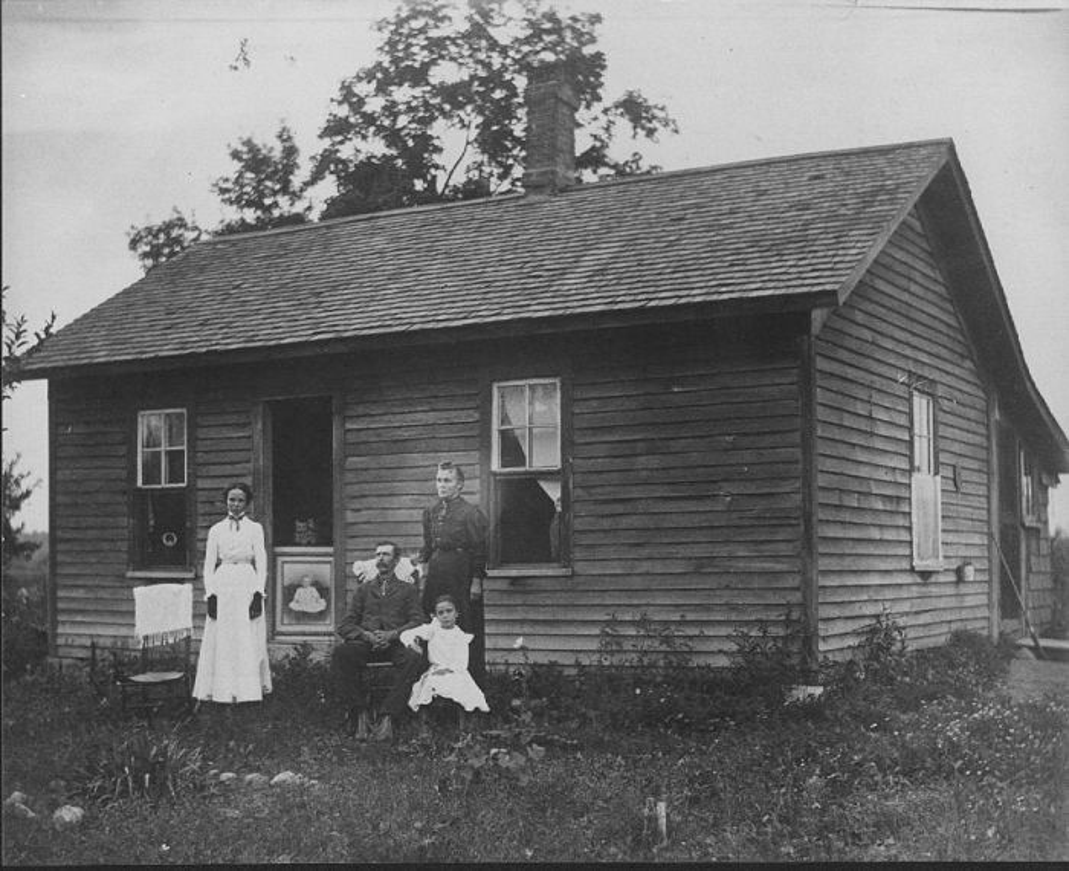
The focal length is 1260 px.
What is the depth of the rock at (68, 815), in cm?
793.4
